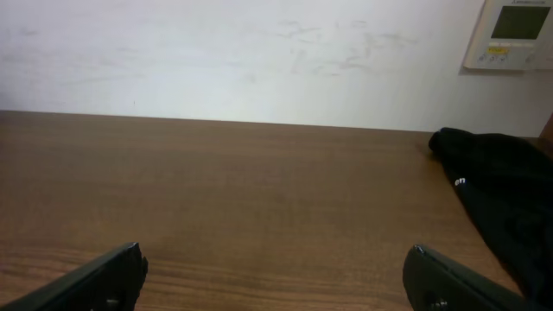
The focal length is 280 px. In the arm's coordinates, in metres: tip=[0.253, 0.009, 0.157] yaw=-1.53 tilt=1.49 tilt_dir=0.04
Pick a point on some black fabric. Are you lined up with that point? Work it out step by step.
Black fabric: at (504, 190)
Going straight down, the gripper lands: below the picture
Gap right in the picture ≈ 0.328 m
Gap up in the picture ≈ 0.254 m
Picture right, in the arm's axes = (cos(yaw), sin(yaw)) = (cos(-1.53), sin(-1.53)) = (0.041, -0.999)
Picture up, in the arm's axes = (-sin(yaw), cos(yaw)) = (0.999, 0.041)
Move = gap right × picture right + gap up × picture up = 0.328 × (0.041, -0.999) + 0.254 × (0.999, 0.041) = (0.267, -0.317) m
Target = tip + move = (0.253, 0.009) + (0.267, -0.317) = (0.520, -0.308) m
Distance to move = √(0.267² + (-0.317)²) = 0.414 m
Lined up (within 0.02 m)? 0.414 ≥ 0.02, so no
